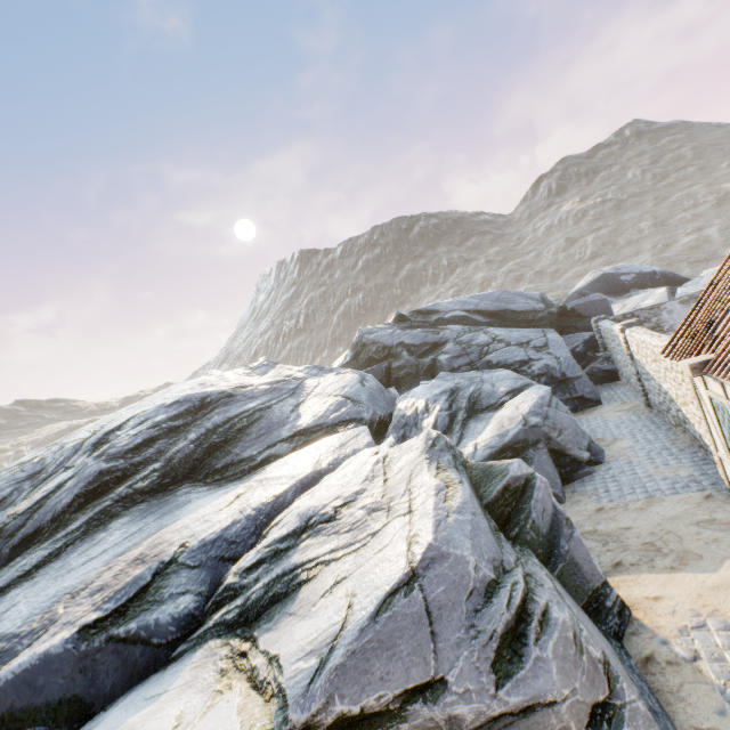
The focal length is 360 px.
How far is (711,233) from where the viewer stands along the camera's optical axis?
47.2 m

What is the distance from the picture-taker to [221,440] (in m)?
12.4

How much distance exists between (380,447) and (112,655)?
523 cm

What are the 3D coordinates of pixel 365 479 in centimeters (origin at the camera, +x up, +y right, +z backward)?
(-194, 1, -618)

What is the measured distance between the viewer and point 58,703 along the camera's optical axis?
5238 mm

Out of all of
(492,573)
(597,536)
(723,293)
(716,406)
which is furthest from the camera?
(597,536)

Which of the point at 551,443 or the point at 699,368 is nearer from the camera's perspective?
the point at 699,368

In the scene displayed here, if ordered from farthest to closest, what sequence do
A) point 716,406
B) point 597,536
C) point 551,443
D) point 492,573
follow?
point 551,443 > point 597,536 > point 716,406 > point 492,573

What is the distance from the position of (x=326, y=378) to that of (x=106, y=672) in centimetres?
1170

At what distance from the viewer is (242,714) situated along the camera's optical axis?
3.47 m

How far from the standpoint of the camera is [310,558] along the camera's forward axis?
16.9ft

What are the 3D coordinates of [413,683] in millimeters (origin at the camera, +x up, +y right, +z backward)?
(-2782, 423, -3186)

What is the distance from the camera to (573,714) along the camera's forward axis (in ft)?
10.1

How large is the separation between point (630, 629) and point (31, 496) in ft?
47.1

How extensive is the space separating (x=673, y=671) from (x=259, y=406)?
12.4 meters

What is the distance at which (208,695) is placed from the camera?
416cm

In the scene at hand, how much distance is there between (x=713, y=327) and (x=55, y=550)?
14.8 m

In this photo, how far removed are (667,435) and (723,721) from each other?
8.66m

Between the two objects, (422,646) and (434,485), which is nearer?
(422,646)

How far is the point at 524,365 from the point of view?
55.0ft

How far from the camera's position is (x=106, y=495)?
33.6 ft

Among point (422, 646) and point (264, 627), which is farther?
point (264, 627)

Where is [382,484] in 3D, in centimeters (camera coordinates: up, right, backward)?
(-193, 29, -591)
